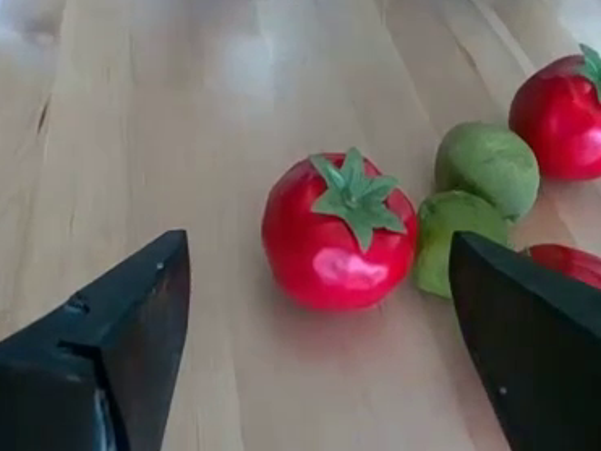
<question>Camera-to-tomato seen at (340, 221) range? [inches] Roughly is fine. Tell me briefly.</question>
<answer>8 in or so.</answer>
<question>How far should the hand move laterally to line up with the green fruit seen at (452, 211)? [inches] Roughly is fine. Tell me briefly.</question>
<answer>Estimate: 3 in to the right.</answer>
<question>In gripper-forward terms, how far away is the green fruit seen at (452, 211) from the tips? [inches] Roughly is fine. Answer in a sentence.</question>
<answer>It's 5 in.</answer>
<question>The tomato seen at (340, 221) is on the left or the right of the end effector? Tell me briefly.</question>
<answer>The tomato seen at (340, 221)? right.</answer>
